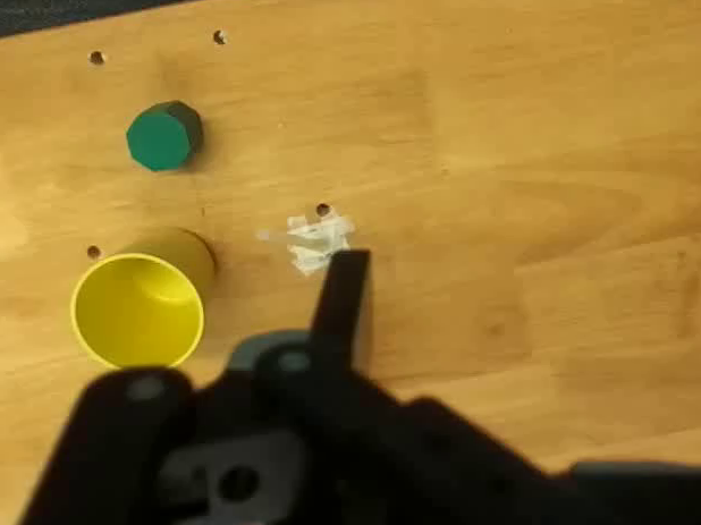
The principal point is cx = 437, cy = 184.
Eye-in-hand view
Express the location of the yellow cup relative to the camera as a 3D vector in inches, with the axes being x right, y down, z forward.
(-7.8, 3.2, 21.9)
